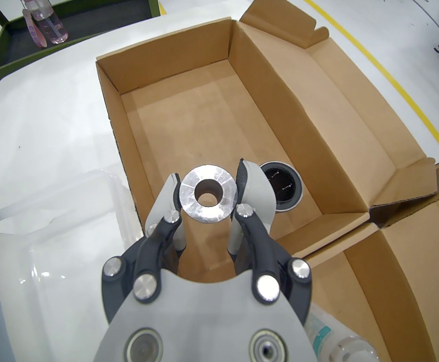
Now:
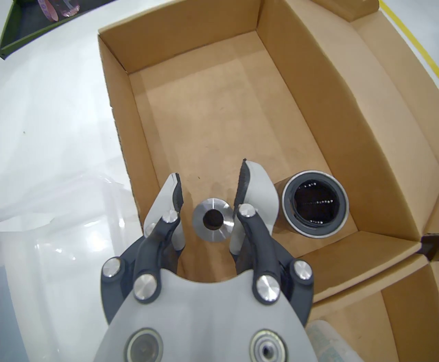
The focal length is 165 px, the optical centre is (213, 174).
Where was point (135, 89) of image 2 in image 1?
[127, 107]
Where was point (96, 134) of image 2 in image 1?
[91, 146]
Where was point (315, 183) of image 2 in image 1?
[277, 172]
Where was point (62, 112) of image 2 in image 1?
[58, 127]
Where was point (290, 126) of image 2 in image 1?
[260, 133]
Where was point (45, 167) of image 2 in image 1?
[40, 178]
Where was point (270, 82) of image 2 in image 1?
[241, 99]
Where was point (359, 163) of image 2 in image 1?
[313, 156]
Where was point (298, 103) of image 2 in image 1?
[265, 114]
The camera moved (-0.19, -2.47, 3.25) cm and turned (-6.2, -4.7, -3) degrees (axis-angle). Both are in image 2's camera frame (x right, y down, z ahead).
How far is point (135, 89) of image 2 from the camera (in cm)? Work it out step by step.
Match in image 1: (127, 107)
Lens distortion: small
Corrected for the turn = (127, 107) rotated by (6.2, 4.7, 3) degrees = (144, 84)
Shift in x = 144 − 135 = 9 px, too small to triangulate
Depth by eye ≈ 23.0 cm
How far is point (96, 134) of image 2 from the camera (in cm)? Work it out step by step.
Match in image 1: (91, 146)
Lens distortion: small
Corrected for the turn = (91, 146) rotated by (6.2, 4.7, 3) degrees = (110, 123)
Shift in x = 110 − 96 = 14 px
Pixels from centre = 110 − 213 = -103 px
Depth = (focal length × move right − pixels from centre × move ahead) ÷ shift = (165 × (-0.19) − (-103) × 3.25) ÷ 14 = (-31.35 − (-334.75)) ÷ 14 = 303.4 ÷ 14 = 21.7 cm
